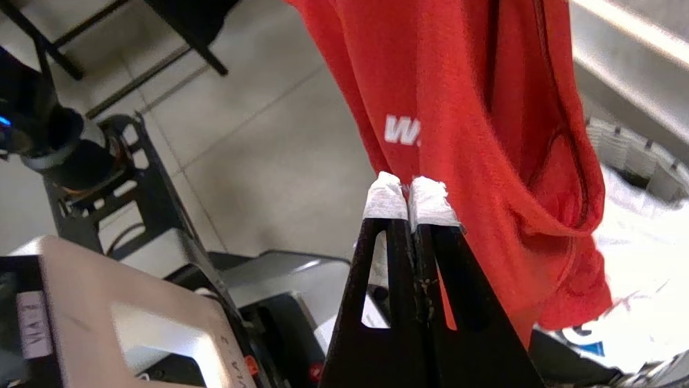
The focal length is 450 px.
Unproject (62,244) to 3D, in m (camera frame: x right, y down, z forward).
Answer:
(-0.185, 0.034, 0.303)

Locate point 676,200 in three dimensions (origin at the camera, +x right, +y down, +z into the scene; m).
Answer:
(0.386, 0.008, 0.497)

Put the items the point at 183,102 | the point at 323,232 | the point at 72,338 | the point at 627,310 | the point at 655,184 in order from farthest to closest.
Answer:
the point at 183,102, the point at 323,232, the point at 655,184, the point at 627,310, the point at 72,338

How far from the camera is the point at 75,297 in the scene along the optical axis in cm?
28.3

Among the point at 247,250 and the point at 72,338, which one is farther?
the point at 247,250

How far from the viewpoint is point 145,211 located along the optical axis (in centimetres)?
56.3

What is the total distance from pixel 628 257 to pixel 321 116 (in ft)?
2.631

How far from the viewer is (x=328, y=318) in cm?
65.8

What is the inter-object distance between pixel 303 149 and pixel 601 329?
0.792m

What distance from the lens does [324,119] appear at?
112.2 centimetres

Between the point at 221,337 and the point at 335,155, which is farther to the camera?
the point at 335,155

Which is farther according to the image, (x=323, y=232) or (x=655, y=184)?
(x=323, y=232)

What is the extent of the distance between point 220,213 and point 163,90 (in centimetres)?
50.3

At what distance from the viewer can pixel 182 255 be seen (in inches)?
20.26

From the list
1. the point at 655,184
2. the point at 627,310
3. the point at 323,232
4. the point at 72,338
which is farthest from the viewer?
the point at 323,232

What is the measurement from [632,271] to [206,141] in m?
1.059

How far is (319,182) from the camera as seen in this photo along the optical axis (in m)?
1.048

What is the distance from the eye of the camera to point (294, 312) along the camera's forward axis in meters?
0.678

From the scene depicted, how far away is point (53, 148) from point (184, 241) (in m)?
0.181

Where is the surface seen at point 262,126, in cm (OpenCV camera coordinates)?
(-21.1, -17.4, 118.4)

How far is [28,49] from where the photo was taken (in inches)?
56.82

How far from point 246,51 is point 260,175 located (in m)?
0.429

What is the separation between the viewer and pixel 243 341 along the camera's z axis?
18.96 inches
